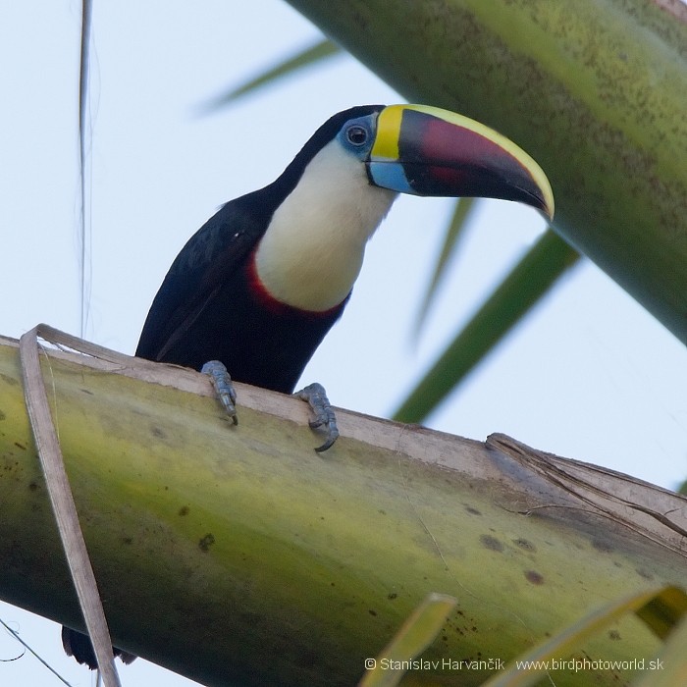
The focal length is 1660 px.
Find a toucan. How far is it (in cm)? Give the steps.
Location: (314, 246)
Edges: (63, 631), (463, 117)
Size in the image = √((463 - 63)² + (631 - 117)²) = 651 px
Actual size ≈ 53.0 cm
Depth = focal length × actual size / size in the image = 1660 × 53.0 / 651 = 135.1 cm
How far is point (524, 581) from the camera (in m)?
0.889
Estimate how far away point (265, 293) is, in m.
1.345
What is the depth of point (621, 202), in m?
0.981
